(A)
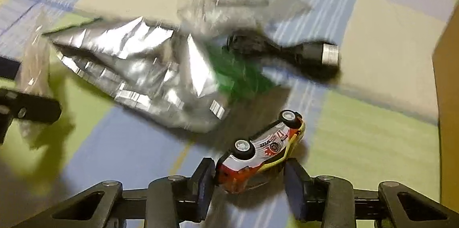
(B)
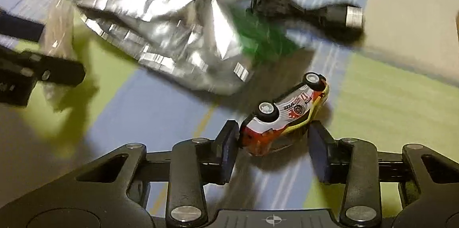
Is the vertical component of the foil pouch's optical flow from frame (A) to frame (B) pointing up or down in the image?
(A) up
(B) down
(A)
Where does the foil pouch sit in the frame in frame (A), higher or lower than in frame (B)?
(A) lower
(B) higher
(A)
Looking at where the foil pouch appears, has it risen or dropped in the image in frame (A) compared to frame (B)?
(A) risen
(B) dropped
(B)
